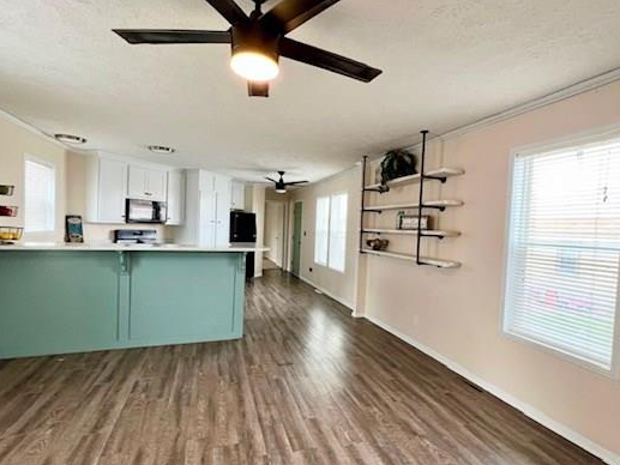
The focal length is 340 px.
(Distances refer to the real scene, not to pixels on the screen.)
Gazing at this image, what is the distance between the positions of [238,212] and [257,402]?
5707mm

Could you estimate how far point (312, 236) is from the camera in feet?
26.7

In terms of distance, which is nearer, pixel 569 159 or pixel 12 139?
pixel 569 159

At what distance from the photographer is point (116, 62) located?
2.28 m

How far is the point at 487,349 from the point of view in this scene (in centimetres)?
296

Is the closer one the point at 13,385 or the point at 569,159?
the point at 569,159

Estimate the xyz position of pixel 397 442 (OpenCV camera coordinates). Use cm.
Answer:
(57, 136, 217)

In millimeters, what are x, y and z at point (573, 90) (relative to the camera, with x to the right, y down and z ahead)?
(1793, -963, 2282)

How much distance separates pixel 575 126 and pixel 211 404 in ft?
10.8

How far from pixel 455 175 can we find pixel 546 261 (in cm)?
125

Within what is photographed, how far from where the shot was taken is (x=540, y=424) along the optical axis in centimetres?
241

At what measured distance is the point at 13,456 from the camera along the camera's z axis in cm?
199

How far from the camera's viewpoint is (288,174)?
264 inches

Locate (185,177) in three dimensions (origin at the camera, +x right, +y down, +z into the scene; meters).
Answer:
(-2.33, -1.02, 6.56)

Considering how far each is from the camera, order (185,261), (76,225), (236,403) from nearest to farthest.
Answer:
1. (236,403)
2. (185,261)
3. (76,225)

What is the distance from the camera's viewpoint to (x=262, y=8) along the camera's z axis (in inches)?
65.5

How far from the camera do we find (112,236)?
585 centimetres

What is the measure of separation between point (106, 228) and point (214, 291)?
2958 mm

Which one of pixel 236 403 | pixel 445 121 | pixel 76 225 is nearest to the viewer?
pixel 236 403

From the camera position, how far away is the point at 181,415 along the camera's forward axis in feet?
8.03

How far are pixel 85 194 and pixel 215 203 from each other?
2.09 meters

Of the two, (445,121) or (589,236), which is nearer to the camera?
(589,236)

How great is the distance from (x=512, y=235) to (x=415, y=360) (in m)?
1.66
